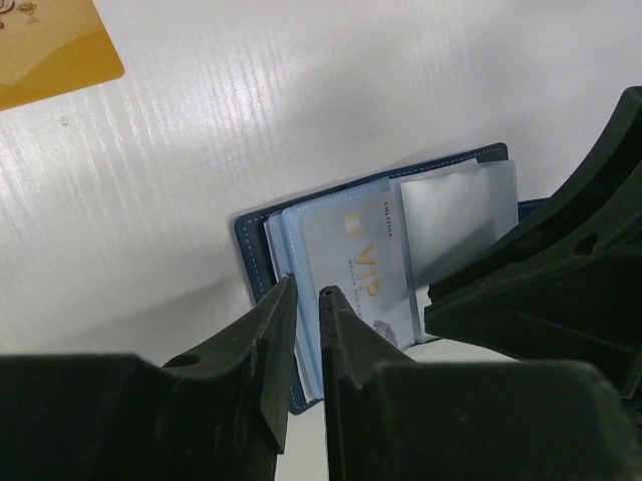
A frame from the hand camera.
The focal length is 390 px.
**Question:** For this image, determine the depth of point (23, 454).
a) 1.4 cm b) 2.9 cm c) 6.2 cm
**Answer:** b

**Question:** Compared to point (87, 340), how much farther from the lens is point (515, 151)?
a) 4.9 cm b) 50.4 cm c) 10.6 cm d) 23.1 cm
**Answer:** c

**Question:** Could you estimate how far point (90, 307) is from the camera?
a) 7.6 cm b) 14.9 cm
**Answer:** b

